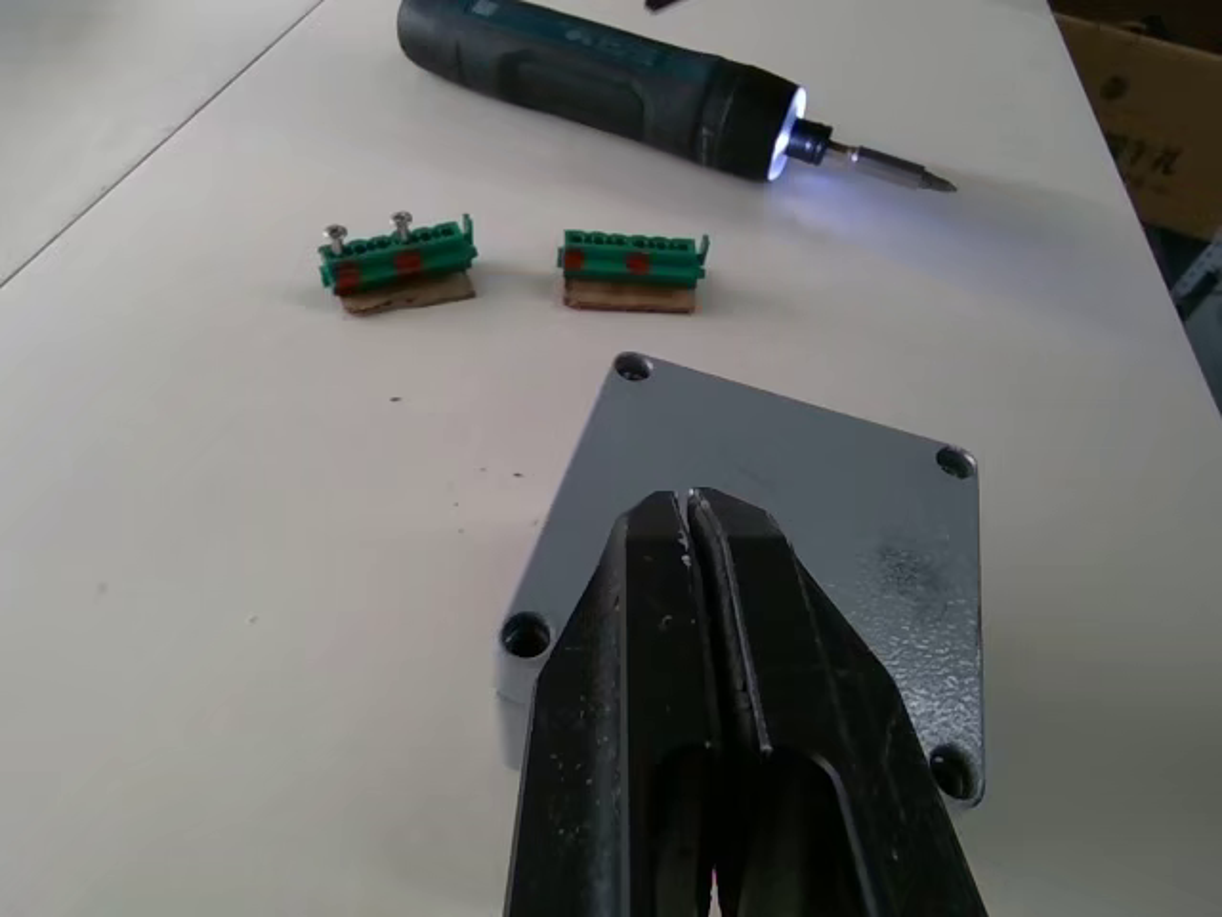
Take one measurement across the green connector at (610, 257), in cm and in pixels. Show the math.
Real size ≈ 4.8 cm
Endpoints: (558, 255), (703, 262)
Size in pixels = √((703 - 558)² + (262 - 255)²) = 145 px
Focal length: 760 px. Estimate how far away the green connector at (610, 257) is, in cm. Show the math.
Distance from the camera = focal length · real size / size in pixels = 760 · 4.8 / 145 = 25.2 cm
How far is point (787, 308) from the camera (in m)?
0.260
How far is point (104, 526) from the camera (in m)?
0.182
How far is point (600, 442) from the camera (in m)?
0.143
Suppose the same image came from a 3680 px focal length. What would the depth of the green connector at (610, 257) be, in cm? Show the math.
Distance from the camera = focal length · real size / size in pixels = 3680 · 4.8 / 145 = 121.8 cm
